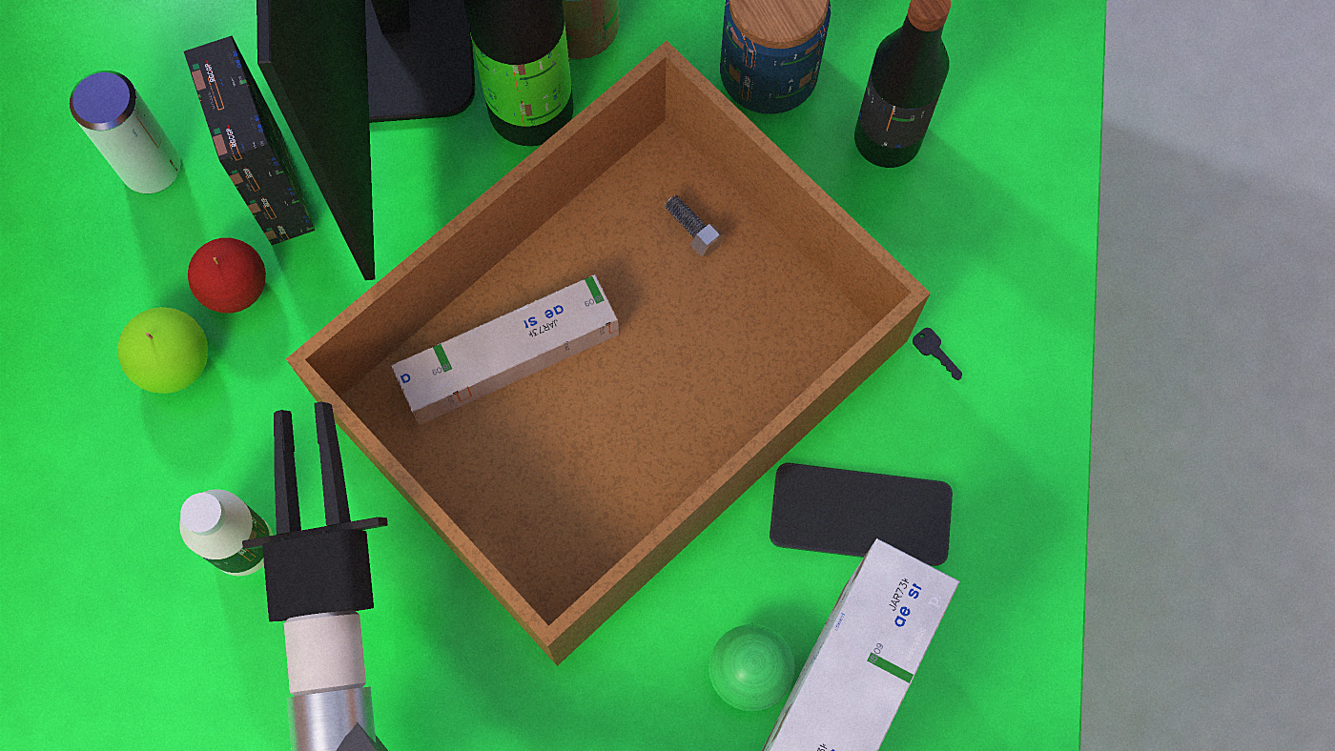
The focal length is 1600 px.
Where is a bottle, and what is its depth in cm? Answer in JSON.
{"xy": [223, 531], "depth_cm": 120.6}
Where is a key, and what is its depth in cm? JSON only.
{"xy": [934, 349], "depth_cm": 135.6}
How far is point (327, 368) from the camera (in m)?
1.274
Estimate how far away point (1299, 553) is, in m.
1.973
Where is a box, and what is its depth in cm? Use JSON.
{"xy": [248, 139], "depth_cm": 122.1}
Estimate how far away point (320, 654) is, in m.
1.099
